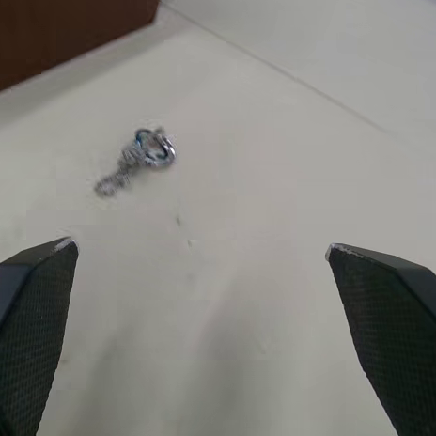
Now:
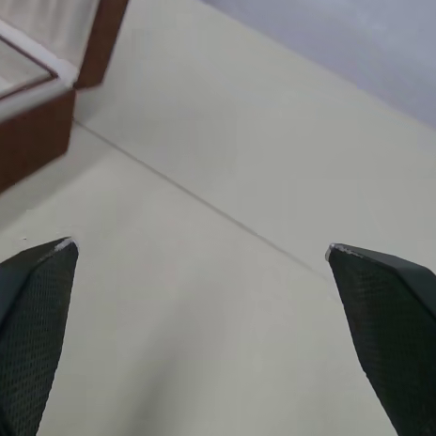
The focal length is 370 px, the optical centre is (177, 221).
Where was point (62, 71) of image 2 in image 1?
out of view
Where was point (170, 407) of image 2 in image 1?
[290, 224]
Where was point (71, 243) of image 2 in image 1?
on the gripper
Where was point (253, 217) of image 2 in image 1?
[348, 103]
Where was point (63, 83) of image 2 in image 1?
out of view
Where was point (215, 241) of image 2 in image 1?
[315, 116]
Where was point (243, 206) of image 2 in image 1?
[338, 93]
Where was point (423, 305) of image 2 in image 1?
on the gripper
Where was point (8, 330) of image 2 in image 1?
on the gripper
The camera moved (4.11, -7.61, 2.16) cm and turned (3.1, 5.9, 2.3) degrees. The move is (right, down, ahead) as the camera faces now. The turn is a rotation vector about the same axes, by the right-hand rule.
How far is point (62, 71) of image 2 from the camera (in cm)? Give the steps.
Match in image 1: out of view, so can't triangulate
Estimated depth ≈ 22.0 cm
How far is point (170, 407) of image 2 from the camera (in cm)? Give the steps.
Match in image 1: (290, 224)
Lens distortion: small
Corrected for the turn = (290, 224) rotated by (-3.1, -5.9, -2.3) degrees = (250, 240)
Shift in y = 240 - 407 = -167 px
Pixels from centre = 240 - 221 = 19 px
Depth = (focal length × move down - pixels from centre × move ahead) / shift = (370 × (-7.61) - 19 × 2.16) / (-167) = (-2815.7 - 41.04) / (-167) = -2856.74 / (-167) = 17.1 cm
